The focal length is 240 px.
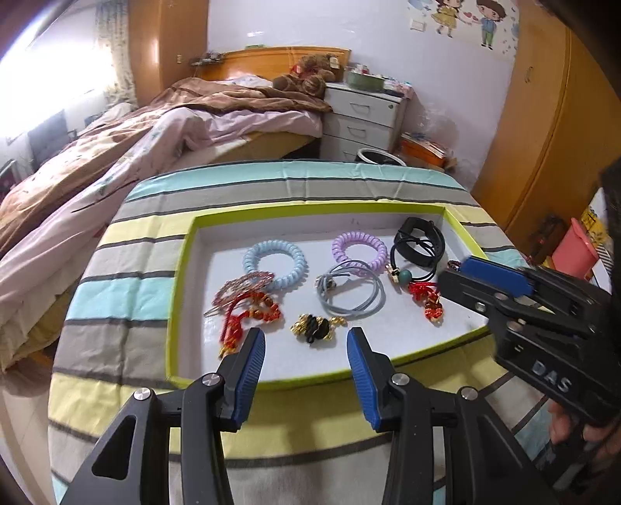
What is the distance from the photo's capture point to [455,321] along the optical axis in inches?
7.12

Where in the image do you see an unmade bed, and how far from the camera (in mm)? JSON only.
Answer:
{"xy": [155, 128], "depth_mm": 477}

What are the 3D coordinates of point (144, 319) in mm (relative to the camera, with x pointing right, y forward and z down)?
(-133, 159, 38)

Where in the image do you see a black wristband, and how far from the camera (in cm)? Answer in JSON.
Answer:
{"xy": [421, 241], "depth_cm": 23.4}

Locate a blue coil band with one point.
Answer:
(276,264)

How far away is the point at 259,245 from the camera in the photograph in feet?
0.69

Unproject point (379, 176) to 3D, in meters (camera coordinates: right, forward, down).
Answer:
(0.111, 0.341, -0.149)

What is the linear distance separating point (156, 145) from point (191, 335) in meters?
0.58

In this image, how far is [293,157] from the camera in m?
1.13

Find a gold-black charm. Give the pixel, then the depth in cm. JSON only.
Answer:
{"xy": [318, 326], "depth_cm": 15.8}

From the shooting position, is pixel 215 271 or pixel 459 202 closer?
pixel 215 271

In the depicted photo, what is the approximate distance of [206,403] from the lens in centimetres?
6.4

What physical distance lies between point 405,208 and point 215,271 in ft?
0.68

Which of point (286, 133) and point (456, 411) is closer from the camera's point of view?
point (456, 411)

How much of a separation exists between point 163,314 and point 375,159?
1189 millimetres

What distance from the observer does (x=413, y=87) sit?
106.2 centimetres

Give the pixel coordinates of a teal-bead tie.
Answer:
(404, 276)

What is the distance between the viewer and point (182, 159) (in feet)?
2.00

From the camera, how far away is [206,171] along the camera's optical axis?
0.32 metres

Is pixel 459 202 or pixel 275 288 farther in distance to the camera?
pixel 459 202

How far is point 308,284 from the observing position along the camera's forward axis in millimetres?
196

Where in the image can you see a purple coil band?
[359, 251]

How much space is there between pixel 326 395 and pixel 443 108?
1.68 metres
